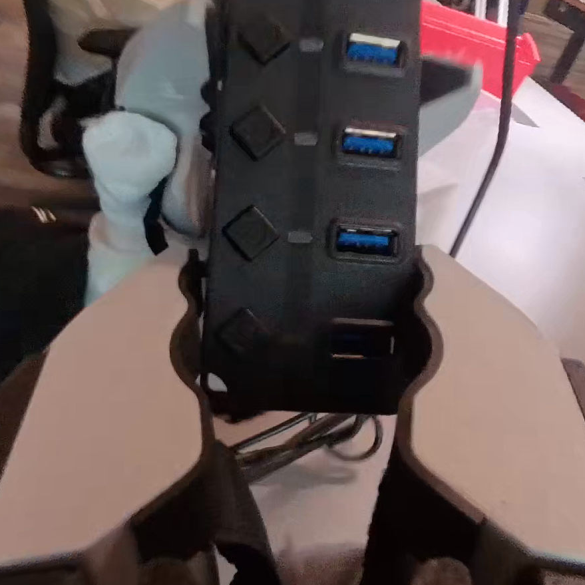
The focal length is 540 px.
- Which is nearer to the camera, would you say: the surface at <567, 556> or the long black USB hub at <317, 75>?
1) the surface at <567, 556>
2) the long black USB hub at <317, 75>
- 1) the surface at <567, 556>
- Which is nearer to the camera, would you say: the surface at <158, 20> or the surface at <74, 518>?
1) the surface at <158, 20>
2) the surface at <74, 518>
- 2) the surface at <74, 518>
- Which is nearer to the camera, would you say: the surface at <94, 446> or the surface at <194, 156>?
1) the surface at <194, 156>
2) the surface at <94, 446>
- 2) the surface at <94, 446>
